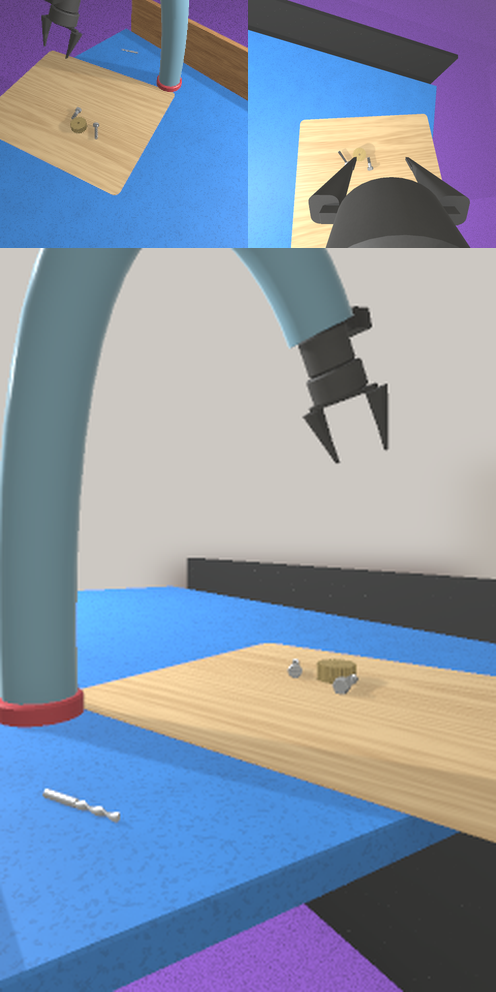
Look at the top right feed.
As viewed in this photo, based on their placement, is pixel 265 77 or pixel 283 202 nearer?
pixel 283 202

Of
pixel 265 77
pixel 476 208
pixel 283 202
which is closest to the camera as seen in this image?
pixel 283 202

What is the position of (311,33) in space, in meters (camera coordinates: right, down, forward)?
(-0.291, -0.435, 0.507)

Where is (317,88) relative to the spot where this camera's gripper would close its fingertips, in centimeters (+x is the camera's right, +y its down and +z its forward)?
(-24.8, -20.0, 31.7)

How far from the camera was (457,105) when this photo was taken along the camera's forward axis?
5.408 feet

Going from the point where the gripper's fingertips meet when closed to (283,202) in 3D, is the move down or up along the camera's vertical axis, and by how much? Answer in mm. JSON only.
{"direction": "down", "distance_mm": 209}

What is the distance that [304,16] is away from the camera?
0.444 metres

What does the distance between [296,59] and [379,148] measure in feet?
1.791

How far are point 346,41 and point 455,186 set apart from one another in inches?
72.93

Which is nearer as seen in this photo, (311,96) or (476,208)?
(311,96)

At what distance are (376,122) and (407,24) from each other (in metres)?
2.487

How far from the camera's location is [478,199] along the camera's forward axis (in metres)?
1.322

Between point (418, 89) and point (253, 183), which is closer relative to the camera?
point (253, 183)

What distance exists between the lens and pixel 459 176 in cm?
136.3

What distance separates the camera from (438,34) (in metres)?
2.011

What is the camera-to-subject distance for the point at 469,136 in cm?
153.1

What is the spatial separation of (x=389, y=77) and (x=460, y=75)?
2.027 metres

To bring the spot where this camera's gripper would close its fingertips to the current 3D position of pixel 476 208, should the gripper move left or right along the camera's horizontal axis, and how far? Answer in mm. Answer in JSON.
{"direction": "right", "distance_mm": 1262}

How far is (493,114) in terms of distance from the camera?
1690 mm

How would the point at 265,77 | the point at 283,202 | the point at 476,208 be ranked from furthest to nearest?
the point at 476,208, the point at 265,77, the point at 283,202

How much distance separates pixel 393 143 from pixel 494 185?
193.6 cm

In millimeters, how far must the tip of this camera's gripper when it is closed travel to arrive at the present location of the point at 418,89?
490

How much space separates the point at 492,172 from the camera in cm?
143.4

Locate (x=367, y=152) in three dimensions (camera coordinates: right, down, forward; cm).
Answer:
(-1.8, 11.2, 41.5)

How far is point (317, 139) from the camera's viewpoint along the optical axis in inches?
15.90

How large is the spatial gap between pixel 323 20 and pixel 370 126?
0.486 metres

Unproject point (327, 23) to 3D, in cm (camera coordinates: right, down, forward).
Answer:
(-18.9, -42.8, 44.8)
